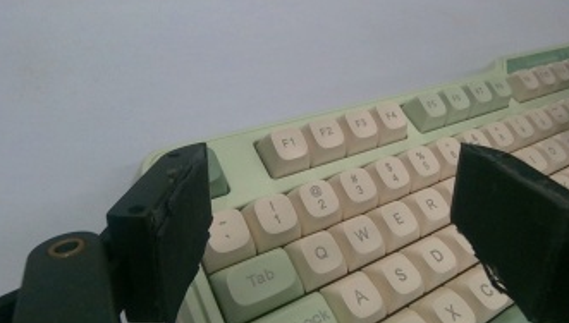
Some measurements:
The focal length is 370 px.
### Identify whichever of the surface at (138,79) and the surface at (566,282) lies farther from the camera.
The surface at (138,79).

### I'd like to know the distance between the surface at (42,109) and the surface at (544,141). (Unit: centimeters)
Approx. 26.2cm.

### What's the camera depth reading for the surface at (322,184)? (Unit: centimeters)
Approx. 14.5cm.

